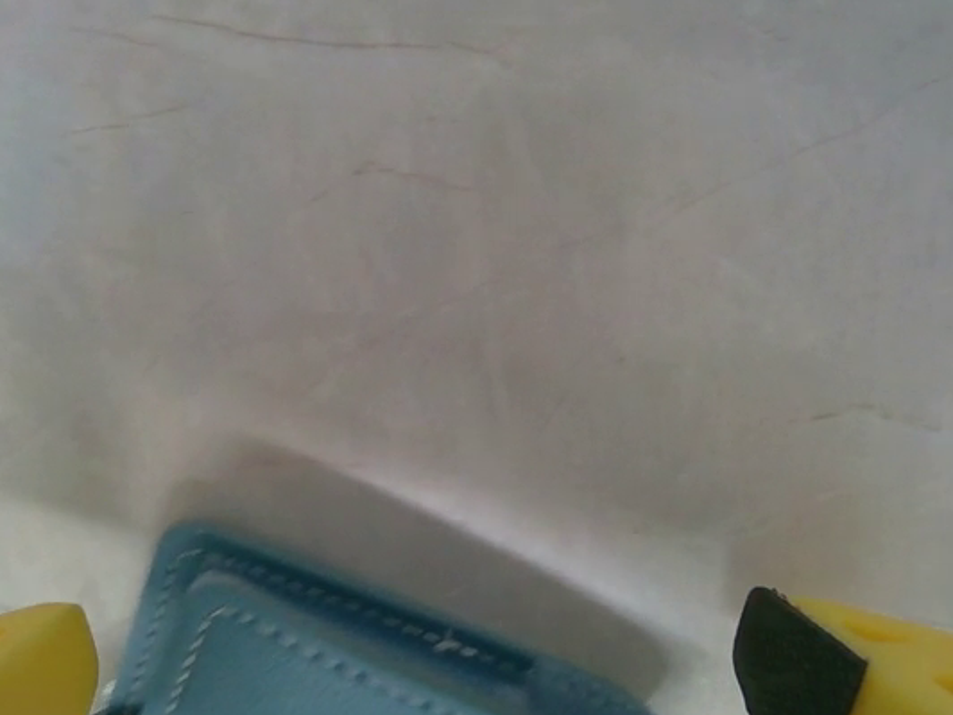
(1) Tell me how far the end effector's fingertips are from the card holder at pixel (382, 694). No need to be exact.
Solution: roughly 0.01 metres
